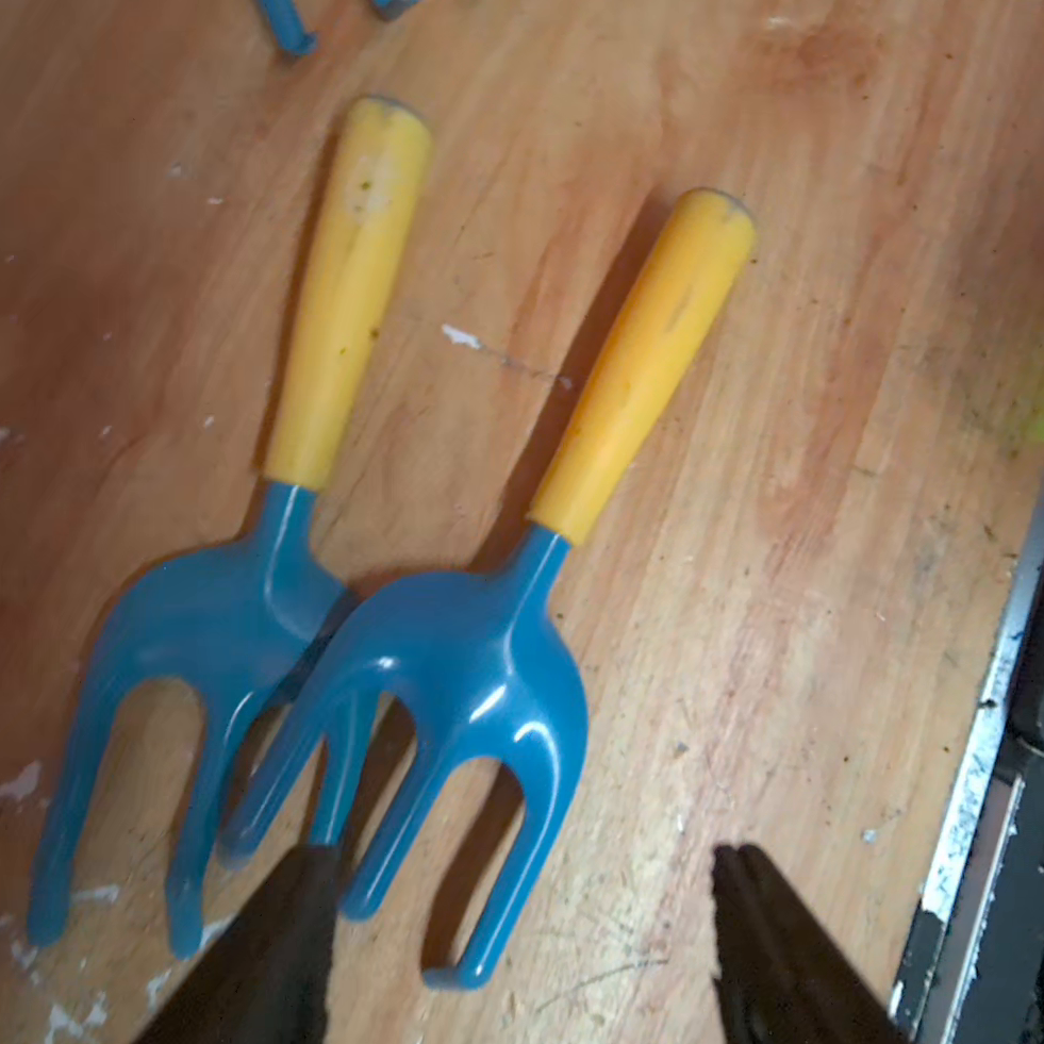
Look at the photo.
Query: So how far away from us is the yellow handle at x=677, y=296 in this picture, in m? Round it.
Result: ~0.20 m.
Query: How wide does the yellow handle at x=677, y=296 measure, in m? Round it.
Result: ~0.02 m.
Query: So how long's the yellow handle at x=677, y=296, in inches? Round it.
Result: ~4 in.
